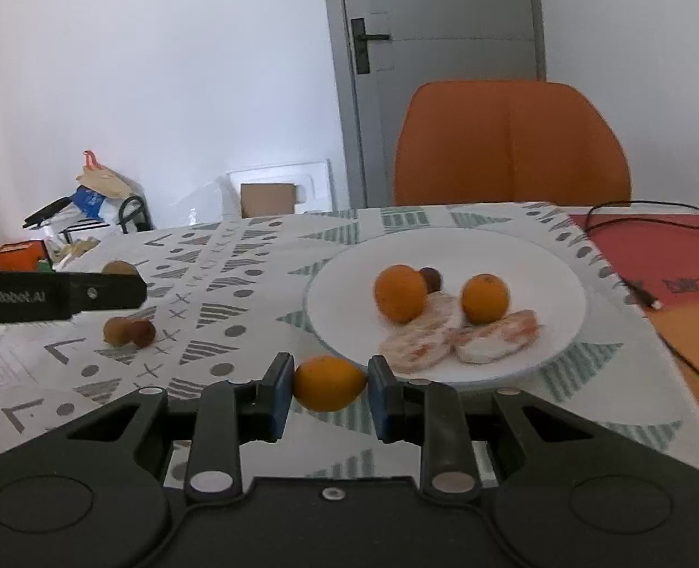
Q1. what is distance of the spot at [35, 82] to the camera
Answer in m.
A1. 1.563 m.

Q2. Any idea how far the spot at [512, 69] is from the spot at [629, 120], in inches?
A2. 27.3 in.

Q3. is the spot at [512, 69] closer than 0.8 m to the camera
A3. No.

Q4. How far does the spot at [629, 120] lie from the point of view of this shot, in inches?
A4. 37.1 in.

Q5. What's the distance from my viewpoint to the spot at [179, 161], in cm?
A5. 177.5 cm.

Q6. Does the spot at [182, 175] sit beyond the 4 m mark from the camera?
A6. No.

